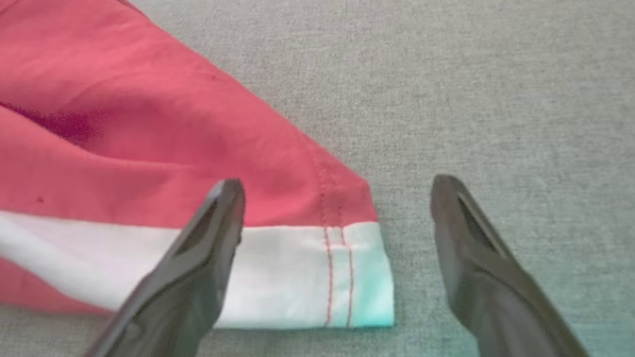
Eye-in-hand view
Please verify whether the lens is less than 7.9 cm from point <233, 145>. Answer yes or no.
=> no
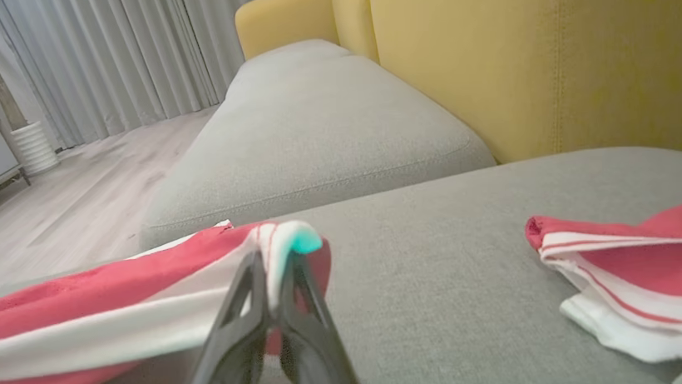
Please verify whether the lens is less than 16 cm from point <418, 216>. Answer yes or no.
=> no
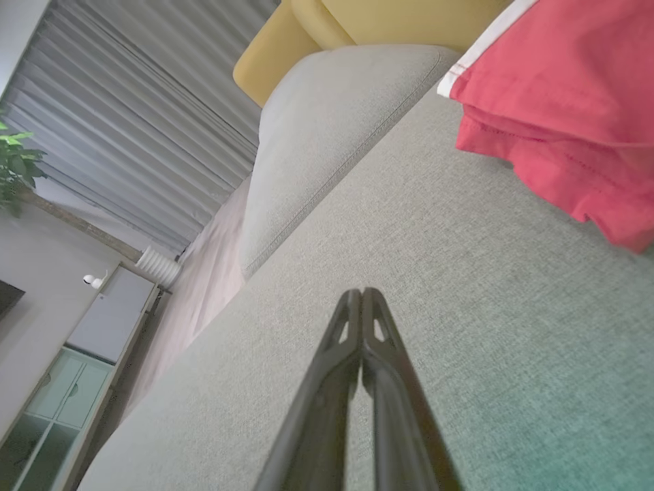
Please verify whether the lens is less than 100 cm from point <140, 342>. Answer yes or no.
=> no
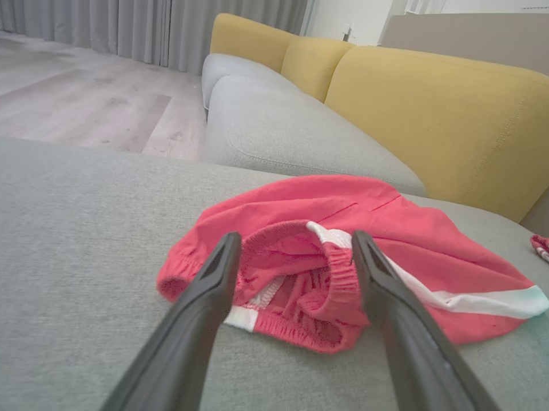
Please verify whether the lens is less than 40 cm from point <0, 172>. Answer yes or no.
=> yes
